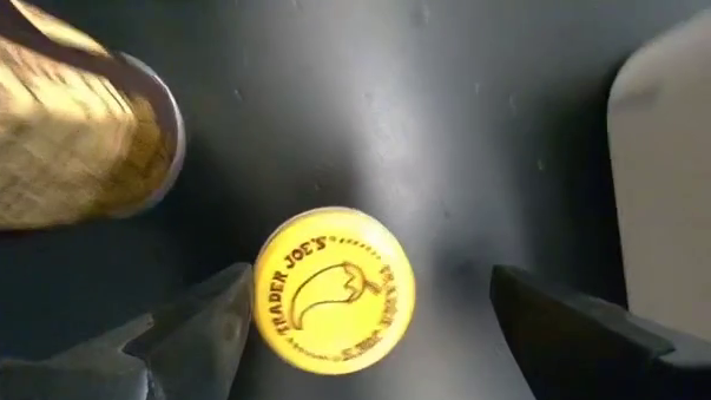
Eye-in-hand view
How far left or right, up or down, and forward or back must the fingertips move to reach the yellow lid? Roughly 1.2 cm left, 0.1 cm up and 0.1 cm back.
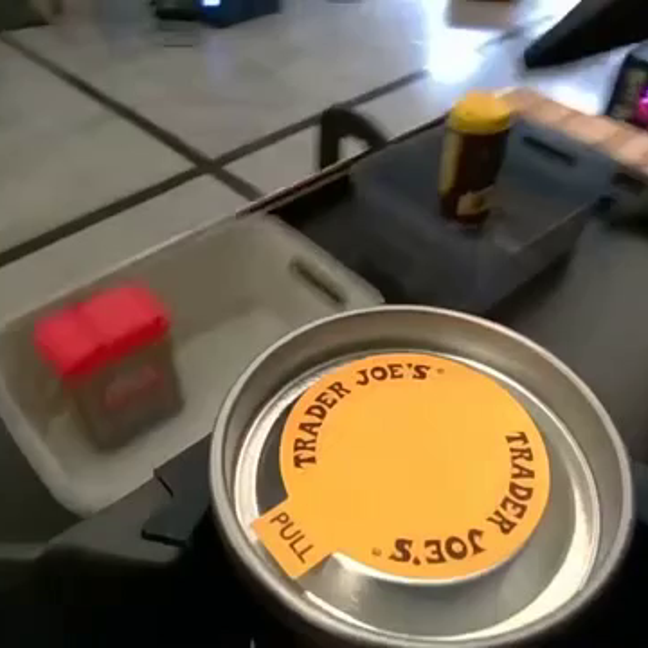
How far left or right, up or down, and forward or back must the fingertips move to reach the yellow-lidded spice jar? Roughly 10.8 cm right, 5.6 cm up and 39.3 cm forward.
